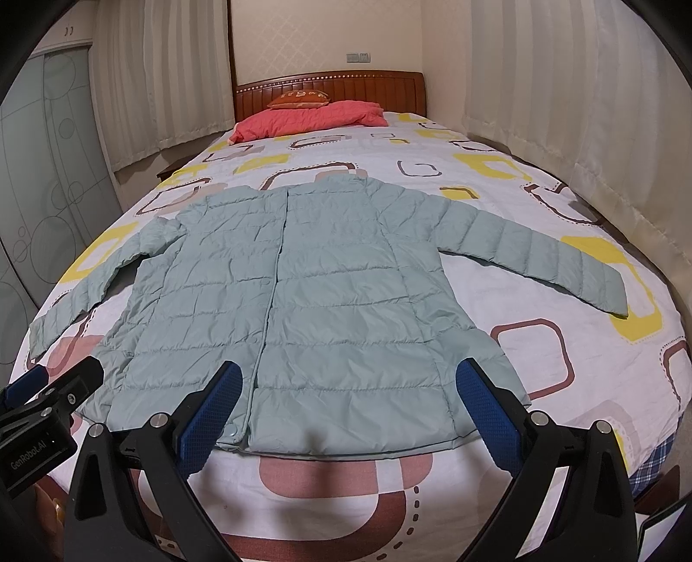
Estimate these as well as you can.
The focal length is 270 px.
> depth of point (225,252)
A) 9.9 cm
B) 67.6 cm
C) 18.8 cm
D) 35.6 cm
D) 35.6 cm
> Figure out whether point (192,238) or point (186,297) is nearer the camera.
A) point (192,238)
B) point (186,297)
B) point (186,297)
> Estimate how far from the lens point (443,406) is.
A) 19.1 cm
B) 8.7 cm
C) 42.0 cm
A) 19.1 cm
> Depth estimate for point (409,370), please.
A) 10.6 cm
B) 21.8 cm
B) 21.8 cm
